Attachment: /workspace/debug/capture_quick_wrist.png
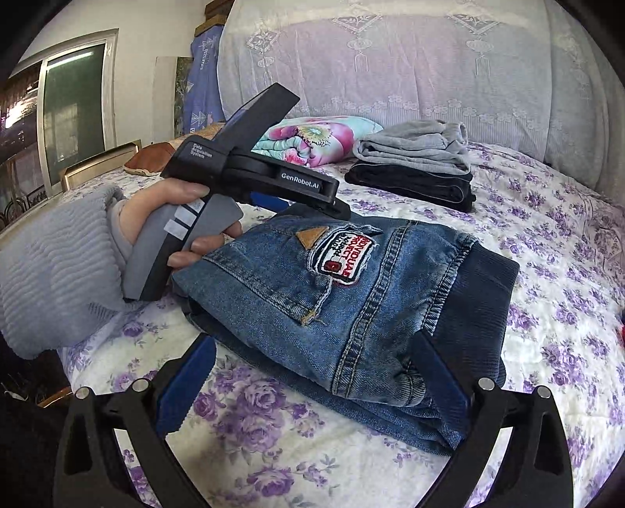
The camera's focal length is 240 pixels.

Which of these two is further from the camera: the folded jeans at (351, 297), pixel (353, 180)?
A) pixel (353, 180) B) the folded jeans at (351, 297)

A

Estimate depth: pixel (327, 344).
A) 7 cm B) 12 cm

B

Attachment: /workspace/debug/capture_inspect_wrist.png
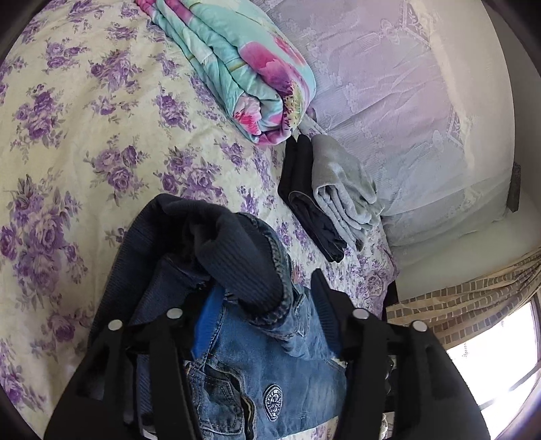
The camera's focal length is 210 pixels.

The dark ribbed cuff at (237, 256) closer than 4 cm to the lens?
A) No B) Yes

A

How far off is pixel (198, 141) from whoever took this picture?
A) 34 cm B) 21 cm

B

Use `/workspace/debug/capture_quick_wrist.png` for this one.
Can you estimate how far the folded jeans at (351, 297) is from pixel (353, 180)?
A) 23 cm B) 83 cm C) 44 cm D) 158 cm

C

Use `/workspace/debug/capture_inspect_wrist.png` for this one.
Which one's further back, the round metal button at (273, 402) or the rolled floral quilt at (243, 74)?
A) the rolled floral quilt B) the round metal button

A

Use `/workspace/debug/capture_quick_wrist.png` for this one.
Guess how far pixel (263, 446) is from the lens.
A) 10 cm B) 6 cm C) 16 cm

A

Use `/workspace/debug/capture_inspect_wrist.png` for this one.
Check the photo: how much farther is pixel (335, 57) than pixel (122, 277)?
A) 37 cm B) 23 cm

A

